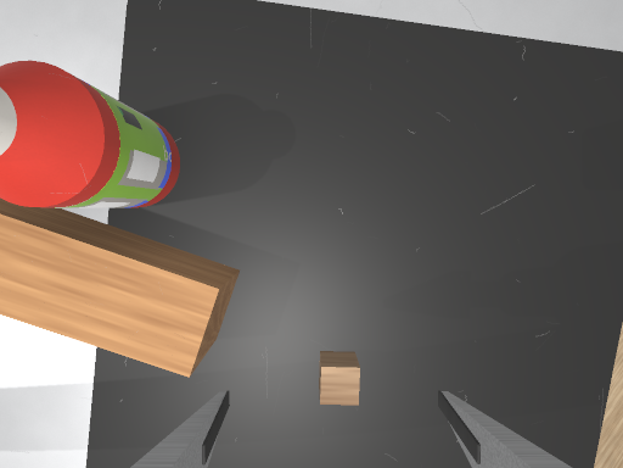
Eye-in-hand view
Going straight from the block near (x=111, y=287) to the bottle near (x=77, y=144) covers 8.0 cm.
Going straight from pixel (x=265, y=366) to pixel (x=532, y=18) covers 29.8 cm.
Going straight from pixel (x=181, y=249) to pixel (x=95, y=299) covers 6.6 cm.
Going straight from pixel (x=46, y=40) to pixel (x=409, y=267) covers 28.7 cm.
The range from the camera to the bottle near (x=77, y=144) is 14.3 cm.
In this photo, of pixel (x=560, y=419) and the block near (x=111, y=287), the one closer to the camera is the block near (x=111, y=287).
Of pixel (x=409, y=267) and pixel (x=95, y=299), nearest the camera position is pixel (x=95, y=299).
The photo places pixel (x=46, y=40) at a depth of 23.3 cm.
